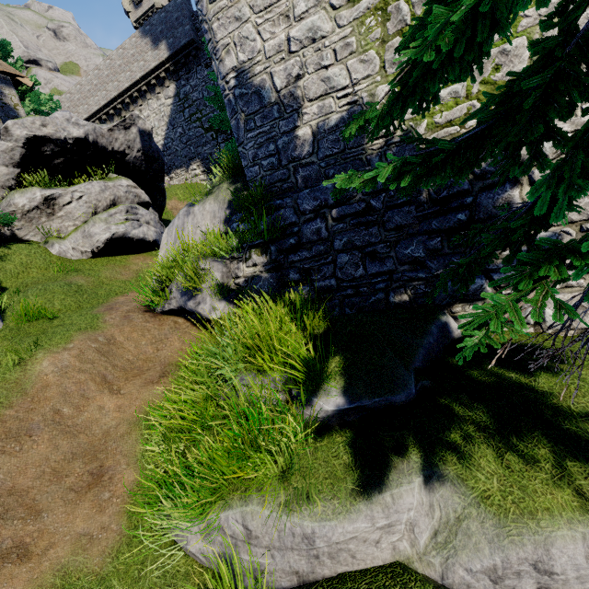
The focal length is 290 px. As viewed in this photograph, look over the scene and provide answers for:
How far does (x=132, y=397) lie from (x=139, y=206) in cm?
927

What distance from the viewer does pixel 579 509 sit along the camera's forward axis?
2.67 meters

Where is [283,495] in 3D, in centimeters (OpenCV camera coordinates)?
(-11, 217, 318)

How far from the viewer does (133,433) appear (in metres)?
4.70

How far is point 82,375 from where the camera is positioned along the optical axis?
534cm

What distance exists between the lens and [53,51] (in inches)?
2985

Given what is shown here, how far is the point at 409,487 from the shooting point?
3031 mm

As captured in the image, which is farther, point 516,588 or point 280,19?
point 280,19

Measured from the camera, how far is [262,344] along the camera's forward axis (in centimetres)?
401

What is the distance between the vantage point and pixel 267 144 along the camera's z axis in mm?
6309

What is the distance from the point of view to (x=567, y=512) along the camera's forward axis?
8.77 feet

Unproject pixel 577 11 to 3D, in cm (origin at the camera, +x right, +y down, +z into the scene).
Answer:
(194, -194, 202)

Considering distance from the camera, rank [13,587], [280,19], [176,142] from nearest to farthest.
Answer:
1. [13,587]
2. [280,19]
3. [176,142]

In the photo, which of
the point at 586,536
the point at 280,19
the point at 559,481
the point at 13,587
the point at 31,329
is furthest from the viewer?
the point at 31,329

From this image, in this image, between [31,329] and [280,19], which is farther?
[31,329]

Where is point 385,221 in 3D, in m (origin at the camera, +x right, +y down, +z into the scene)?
(1.63, -1.31, 5.29)

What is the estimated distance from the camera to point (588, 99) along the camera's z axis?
2.16 m

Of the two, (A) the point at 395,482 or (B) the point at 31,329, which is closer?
(A) the point at 395,482

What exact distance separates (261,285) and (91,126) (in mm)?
11301

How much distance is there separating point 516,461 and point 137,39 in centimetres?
2934

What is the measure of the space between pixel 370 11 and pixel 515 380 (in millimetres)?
6166

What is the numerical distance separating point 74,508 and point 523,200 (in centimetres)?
760

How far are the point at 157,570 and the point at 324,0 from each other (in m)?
8.70
